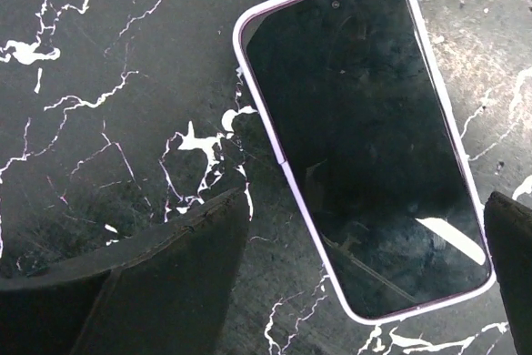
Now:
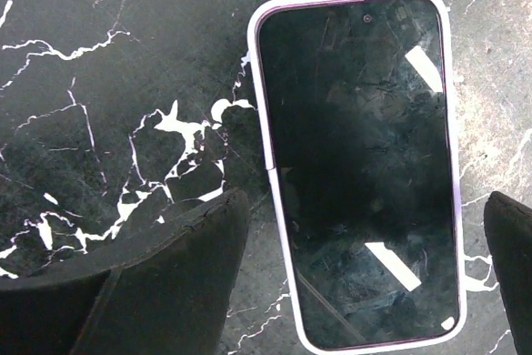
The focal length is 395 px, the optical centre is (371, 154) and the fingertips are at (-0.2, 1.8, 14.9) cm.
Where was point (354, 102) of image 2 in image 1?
[342, 84]
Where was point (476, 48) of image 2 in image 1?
[449, 5]
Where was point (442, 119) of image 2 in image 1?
[428, 82]
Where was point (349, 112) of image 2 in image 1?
[341, 95]
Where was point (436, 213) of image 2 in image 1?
[444, 172]
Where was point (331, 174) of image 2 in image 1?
[338, 156]
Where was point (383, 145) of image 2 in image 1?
[379, 118]
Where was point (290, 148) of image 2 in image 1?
[296, 140]
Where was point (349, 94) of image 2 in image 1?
[336, 78]
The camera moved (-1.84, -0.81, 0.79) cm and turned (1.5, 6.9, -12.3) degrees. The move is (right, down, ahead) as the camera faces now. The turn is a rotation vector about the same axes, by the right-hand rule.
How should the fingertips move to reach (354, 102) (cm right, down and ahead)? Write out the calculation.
Match in image 1: (342, 84)
Lens distortion: small
With the camera's turn undone = (342, 84) rotated by (-1.5, -6.9, 12.3) degrees = (309, 84)
Disparity in x = 309 − 354 = -45 px
Pixels from centre = 309 − 371 = -62 px
Depth = (focal length × move right − pixels from centre × move ahead) / disparity = (395 × (-1.84) − (-62) × 0.79) / (-45) = (-726.8 − (-48.98)) / (-45) = -677.82 / (-45) = 15.1 cm
Right of the camera = (x − centre x) × depth / focal length = (354 − 371) × 15.1 / 395 = -0.6 cm
Down from the camera = (y − centre y) × depth / focal length = (102 − 154) × 15.1 / 395 = -2.0 cm
Offset = (right, down, depth) − fingertips = (-0.6, -2.0, 15.1) − (-0.2, 1.8, 14.9) = (-0.4, -3.8, 0.2) cm
Between the fingers? no
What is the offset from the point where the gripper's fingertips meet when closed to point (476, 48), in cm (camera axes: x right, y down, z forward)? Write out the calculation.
Match in image 1: (449, 5)
Lens distortion: small
With the camera's turn undone = (449, 5) rotated by (-1.5, -6.9, 12.3) degrees = (428, 34)
Disparity in x = 428 − 476 = -48 px
Pixels from centre = 428 − 371 = 57 px
Depth = (focal length × move right − pixels from centre × move ahead) / disparity = (395 × (-1.84) − 57 × 0.79) / (-48) = (-726.8 − 45.03) / (-48) = -771.83 / (-48) = 16.1 cm
Right of the camera = (x − centre x) × depth / focal length = (476 − 371) × 16.1 / 395 = 4.3 cm
Down from the camera = (y − centre y) × depth / focal length = (48 − 154) × 16.1 / 395 = -4.3 cm
Offset = (right, down, depth) − fingertips = (4.3, -4.3, 16.1) − (-0.2, 1.8, 14.9) = (4.5, -6.1, 1.2) cm
Between the fingers? no
